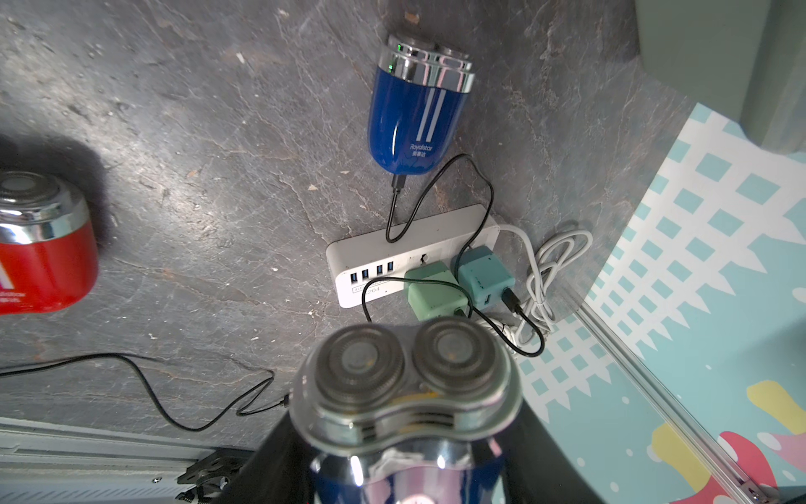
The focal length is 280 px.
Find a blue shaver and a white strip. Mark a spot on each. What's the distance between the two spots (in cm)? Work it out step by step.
Blue shaver: pixel (423, 77), depth: about 14.3 cm
White strip: pixel (438, 109), depth: about 15.6 cm
Offset across the image: about 1.3 cm
Depth offset = 15.6 - 14.3 = 1.3 cm
Straight-line distance = sqrt(offset across the image^2 + depth offset^2) = sqrt(1.3^2 + 1.3^2) = 1.8 cm
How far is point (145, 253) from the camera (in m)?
0.174
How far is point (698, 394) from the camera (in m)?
0.567
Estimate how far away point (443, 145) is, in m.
0.175
